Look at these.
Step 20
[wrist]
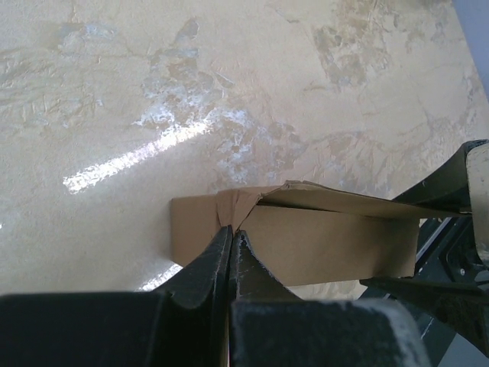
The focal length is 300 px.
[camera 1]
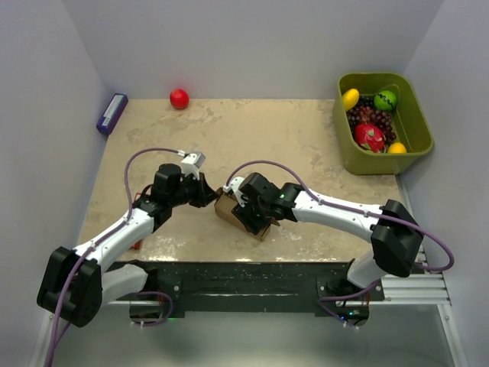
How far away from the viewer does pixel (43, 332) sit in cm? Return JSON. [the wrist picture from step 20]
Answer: {"value_cm": 3.0}
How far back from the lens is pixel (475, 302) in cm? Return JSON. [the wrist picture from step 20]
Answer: {"value_cm": 13.2}
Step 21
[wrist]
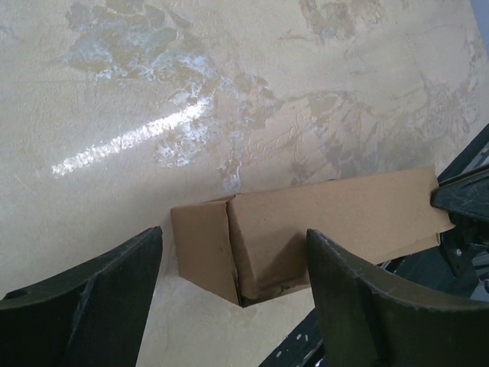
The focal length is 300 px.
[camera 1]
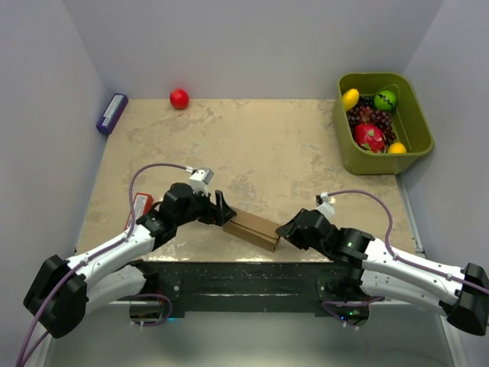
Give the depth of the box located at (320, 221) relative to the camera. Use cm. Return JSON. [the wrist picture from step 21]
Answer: {"value_cm": 16.2}
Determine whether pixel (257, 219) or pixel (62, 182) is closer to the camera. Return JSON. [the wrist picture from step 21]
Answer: {"value": "pixel (257, 219)"}
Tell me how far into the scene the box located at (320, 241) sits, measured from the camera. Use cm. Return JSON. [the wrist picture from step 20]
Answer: {"value_cm": 18.6}
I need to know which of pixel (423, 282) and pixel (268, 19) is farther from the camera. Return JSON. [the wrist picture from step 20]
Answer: {"value": "pixel (268, 19)"}
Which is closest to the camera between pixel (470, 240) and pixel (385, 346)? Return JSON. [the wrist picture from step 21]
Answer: {"value": "pixel (385, 346)"}
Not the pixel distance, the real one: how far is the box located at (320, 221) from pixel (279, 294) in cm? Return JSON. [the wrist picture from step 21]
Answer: {"value_cm": 4.5}
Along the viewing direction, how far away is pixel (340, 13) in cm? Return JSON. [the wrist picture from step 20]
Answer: {"value_cm": 37.8}
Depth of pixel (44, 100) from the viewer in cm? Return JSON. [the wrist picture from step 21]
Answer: {"value_cm": 18.3}
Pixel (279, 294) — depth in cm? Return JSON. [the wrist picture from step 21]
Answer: {"value_cm": 14.1}
